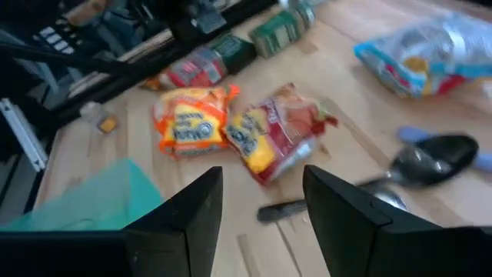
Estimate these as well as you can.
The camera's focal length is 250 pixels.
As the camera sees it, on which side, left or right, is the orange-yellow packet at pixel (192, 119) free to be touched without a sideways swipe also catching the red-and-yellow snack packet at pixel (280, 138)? left
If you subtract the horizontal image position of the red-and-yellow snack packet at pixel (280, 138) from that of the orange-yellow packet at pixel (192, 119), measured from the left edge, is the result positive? no
